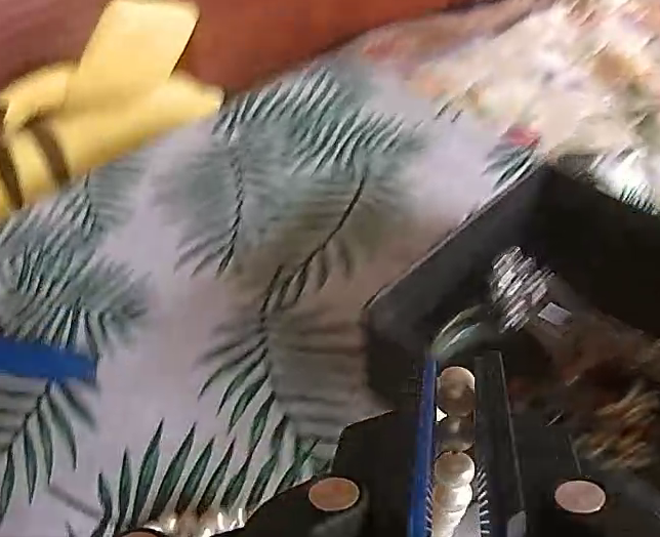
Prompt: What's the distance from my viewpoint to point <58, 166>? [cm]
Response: 61.1 centimeters.

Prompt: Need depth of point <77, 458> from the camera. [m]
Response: 0.254 meters.

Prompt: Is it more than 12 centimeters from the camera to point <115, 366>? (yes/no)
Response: Yes.

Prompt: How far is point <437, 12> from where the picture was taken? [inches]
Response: 49.1 inches.

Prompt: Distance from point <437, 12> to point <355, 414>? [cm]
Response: 117.4 centimeters.

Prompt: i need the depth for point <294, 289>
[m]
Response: 0.316 meters.

